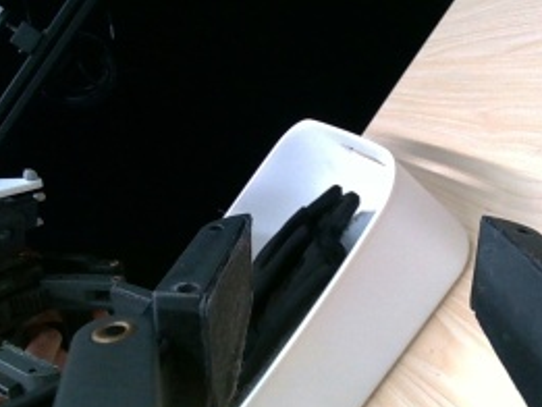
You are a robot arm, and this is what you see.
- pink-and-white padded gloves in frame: No
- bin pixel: x=399, y=246
